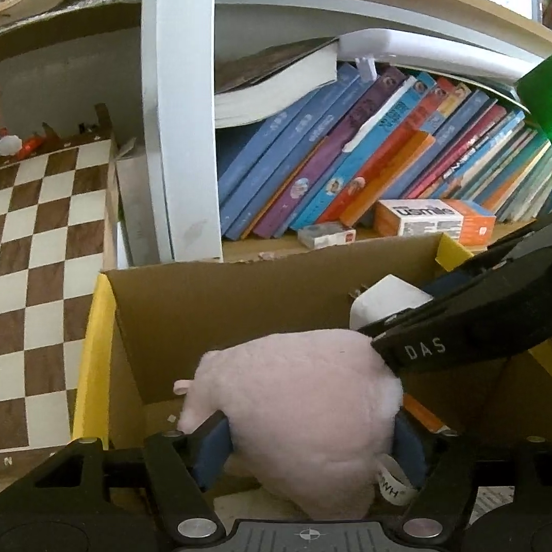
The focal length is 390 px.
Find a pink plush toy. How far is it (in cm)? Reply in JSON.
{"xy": [305, 405], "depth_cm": 13.1}
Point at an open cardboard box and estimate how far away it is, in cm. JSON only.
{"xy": [228, 302], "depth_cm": 23.9}
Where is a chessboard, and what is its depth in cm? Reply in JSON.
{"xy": [22, 286], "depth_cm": 21.3}
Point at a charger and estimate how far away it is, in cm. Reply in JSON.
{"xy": [388, 297], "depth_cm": 22.8}
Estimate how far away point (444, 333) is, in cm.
12.7
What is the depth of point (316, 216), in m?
0.410
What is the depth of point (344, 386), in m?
0.133
